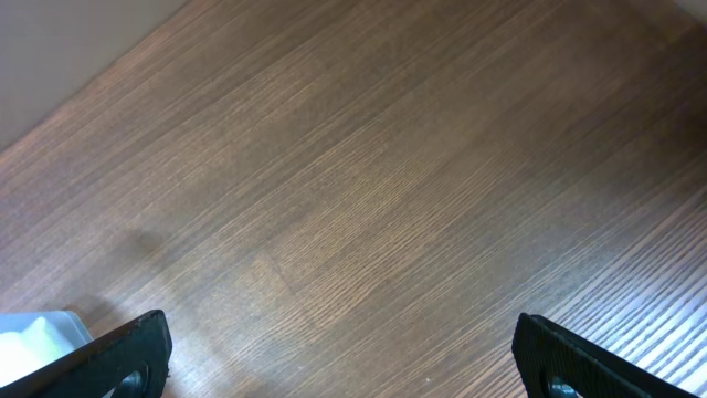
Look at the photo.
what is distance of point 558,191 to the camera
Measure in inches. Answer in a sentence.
Point 558,191 lies at roughly 13.7 in from the camera.
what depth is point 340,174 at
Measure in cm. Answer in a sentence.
The distance from the camera to point 340,174 is 37.0 cm.
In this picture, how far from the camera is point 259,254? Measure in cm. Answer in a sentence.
Measured from the camera, point 259,254 is 36.3 cm away.
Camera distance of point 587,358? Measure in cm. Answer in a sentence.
Point 587,358 appears at a camera distance of 6.8 cm.
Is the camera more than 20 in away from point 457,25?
no
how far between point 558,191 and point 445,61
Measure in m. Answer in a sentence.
From point 558,191 to point 445,61 it is 0.175 m.
